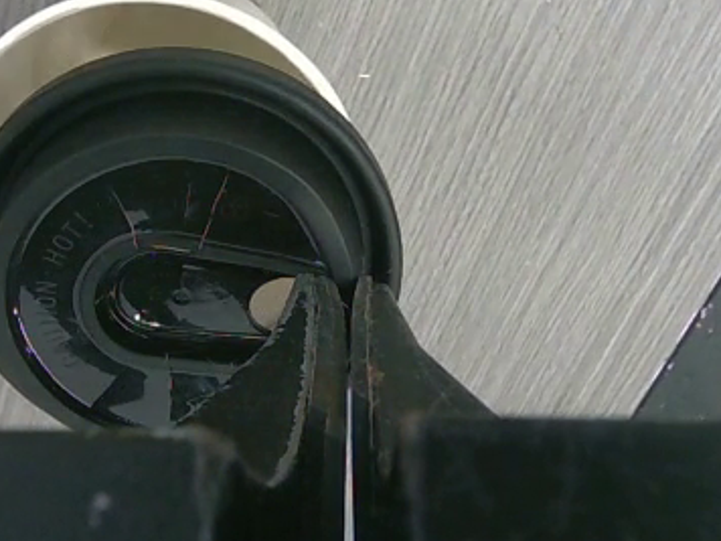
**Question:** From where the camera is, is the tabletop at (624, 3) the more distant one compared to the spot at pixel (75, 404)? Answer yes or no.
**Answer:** yes

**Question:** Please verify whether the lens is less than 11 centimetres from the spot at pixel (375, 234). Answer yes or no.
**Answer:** no

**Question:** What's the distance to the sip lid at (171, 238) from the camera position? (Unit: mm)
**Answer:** Maybe 145 millimetres.

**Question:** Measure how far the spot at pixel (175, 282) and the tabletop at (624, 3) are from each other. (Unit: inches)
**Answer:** Approximately 8.0 inches.

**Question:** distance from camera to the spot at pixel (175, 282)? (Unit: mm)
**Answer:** Approximately 151 millimetres.

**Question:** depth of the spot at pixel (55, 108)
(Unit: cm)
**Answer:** It's about 14.0 centimetres away.

